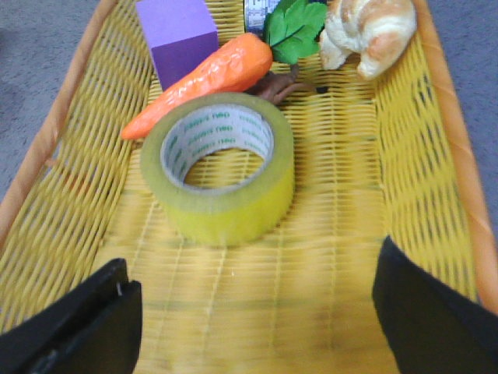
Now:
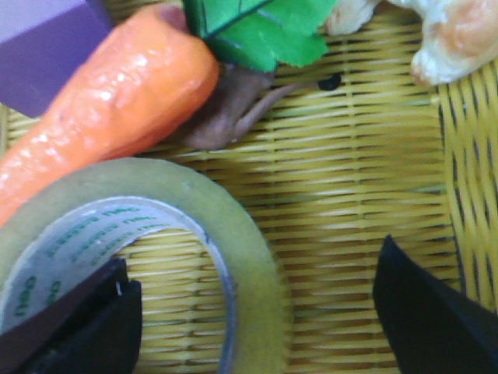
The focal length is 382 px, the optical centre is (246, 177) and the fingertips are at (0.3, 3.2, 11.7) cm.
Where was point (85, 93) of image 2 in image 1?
[215, 60]
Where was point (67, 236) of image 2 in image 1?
[193, 123]
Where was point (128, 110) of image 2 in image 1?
[234, 67]
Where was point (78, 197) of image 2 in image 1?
[204, 104]
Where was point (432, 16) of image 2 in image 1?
[363, 45]
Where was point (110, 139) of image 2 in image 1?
[223, 81]
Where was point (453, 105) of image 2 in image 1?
[381, 100]
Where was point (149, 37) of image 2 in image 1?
[247, 40]
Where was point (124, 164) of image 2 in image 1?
[228, 91]
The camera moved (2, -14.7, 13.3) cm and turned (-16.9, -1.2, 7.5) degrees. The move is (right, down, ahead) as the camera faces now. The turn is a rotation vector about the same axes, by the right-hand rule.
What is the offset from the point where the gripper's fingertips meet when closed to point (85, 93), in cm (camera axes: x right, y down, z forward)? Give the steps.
In image 1: (215, 60)
Lens distortion: small
With the camera's turn undone = (215, 60) rotated by (16.9, 1.2, -7.5) degrees = (194, -73)
Disparity in y = -73 − 93 = -166 px
Pixels from centre = -73 − 177 = -250 px
Depth = (focal length × move down − pixels from centre × move ahead) / disparity = (382 × (-14.7) − (-250) × 13.3) / (-166) = (-5615.4 − (-3325)) / (-166) = -2290.4 / (-166) = 13.8 cm
Right of the camera = (x − centre x) × depth / focal length = (85 − 246) × 13.8 / 382 = -5.8 cm
Down from the camera = (y − centre y) × depth / focal length = (93 − 177) × 13.8 / 382 = -3.0 cm
From the fingertips = (right, down, depth) − fingertips = (-5.8, -3.0, 13.8) − (0.3, 3.2, 11.7) = (-6.1, -6.2, 2.1) cm
If I closed now, would that point be between the fingertips? no
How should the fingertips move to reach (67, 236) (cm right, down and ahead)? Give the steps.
In image 1: (193, 123)
Lens distortion: small
With the camera's turn undone = (193, 123) rotated by (16.9, 1.2, -7.5) degrees = (182, 8)
Disparity in y = 8 − 236 = -228 px
Pixels from centre = 8 − 177 = -169 px
Depth = (focal length × move down − pixels from centre × move ahead) / disparity = (382 × (-14.7) − (-169) × 13.3) / (-228) = (-5615.4 − (-2247.7)) / (-228) = -3367.7 / (-228) = 14.8 cm
Right of the camera = (x − centre x) × depth / focal length = (67 − 246) × 14.8 / 382 = -6.9 cm
Down from the camera = (y − centre y) × depth / focal length = (236 − 177) × 14.8 / 382 = 2.3 cm
From the fingertips = (right, down, depth) − fingertips = (-6.9, 2.3, 14.8) − (0.3, 3.2, 11.7) = (-7.2, -0.9, 3.1) cm
If I closed now, would that point be between the fingertips? no
